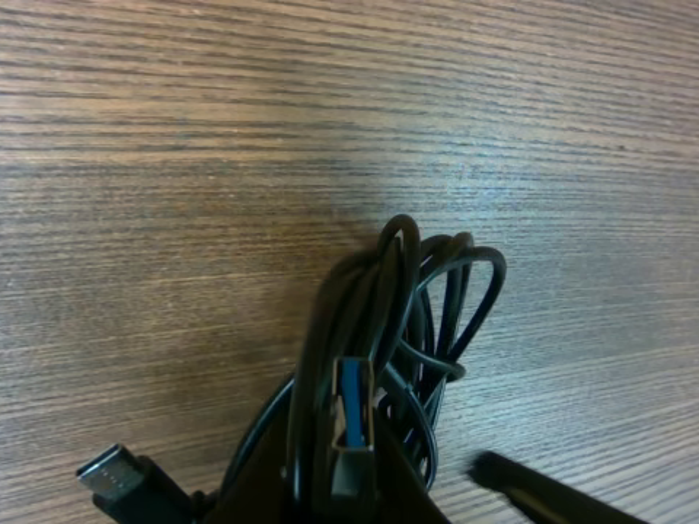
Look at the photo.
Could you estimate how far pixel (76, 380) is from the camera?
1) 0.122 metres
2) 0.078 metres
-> 1
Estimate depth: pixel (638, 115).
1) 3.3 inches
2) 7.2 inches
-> 2
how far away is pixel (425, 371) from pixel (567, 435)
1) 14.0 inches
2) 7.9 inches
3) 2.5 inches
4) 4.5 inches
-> 4
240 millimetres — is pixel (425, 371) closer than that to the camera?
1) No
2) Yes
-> 2
